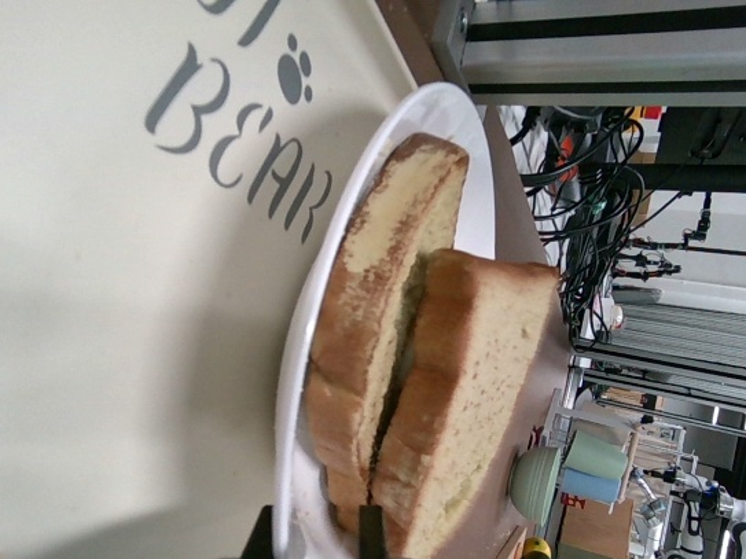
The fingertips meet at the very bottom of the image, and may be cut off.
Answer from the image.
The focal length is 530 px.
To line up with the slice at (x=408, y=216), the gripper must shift right.
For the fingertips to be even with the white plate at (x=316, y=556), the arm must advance 0.010 meters.
